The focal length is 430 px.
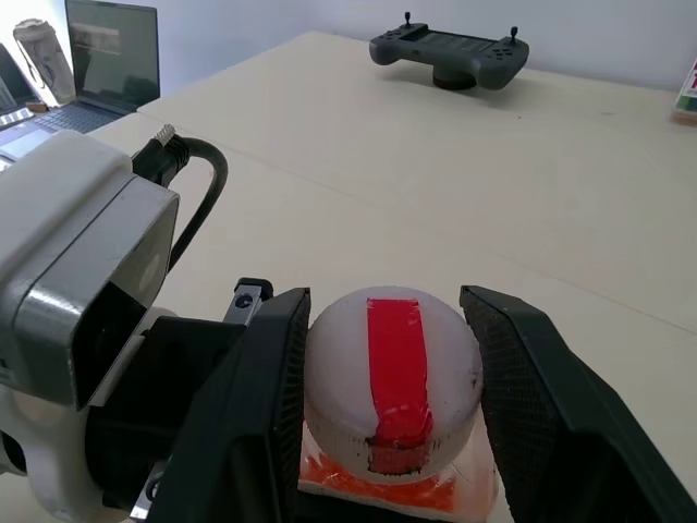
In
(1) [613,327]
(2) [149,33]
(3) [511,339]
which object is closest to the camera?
(3) [511,339]

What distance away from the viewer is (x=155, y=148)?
110mm

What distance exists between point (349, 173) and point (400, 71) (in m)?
0.286

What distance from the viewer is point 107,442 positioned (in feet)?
0.354

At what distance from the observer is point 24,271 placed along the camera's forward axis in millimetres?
71

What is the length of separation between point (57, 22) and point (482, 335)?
4.213 ft

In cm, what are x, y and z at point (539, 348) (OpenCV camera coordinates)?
(3.2, 1.4, 7.0)

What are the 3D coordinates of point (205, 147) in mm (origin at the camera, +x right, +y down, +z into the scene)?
(-44, -37, 137)

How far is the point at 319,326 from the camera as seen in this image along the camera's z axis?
3.55 inches

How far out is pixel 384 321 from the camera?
3.44 inches

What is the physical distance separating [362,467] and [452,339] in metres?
0.030

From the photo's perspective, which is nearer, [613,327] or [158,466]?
[158,466]

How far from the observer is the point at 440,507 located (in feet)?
0.298

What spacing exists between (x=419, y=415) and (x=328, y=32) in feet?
2.798

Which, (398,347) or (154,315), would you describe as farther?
(154,315)

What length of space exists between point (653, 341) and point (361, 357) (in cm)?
26.6

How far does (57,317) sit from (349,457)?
0.056m

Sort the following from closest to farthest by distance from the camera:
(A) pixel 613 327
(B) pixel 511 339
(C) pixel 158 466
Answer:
(B) pixel 511 339 < (C) pixel 158 466 < (A) pixel 613 327

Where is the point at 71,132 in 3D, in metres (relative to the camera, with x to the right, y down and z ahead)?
(-0.058, -0.028, 0.091)

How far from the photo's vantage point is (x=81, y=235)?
0.258 feet

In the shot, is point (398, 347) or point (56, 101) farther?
point (56, 101)

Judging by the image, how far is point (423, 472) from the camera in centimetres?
8.0

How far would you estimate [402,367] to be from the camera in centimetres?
8.0
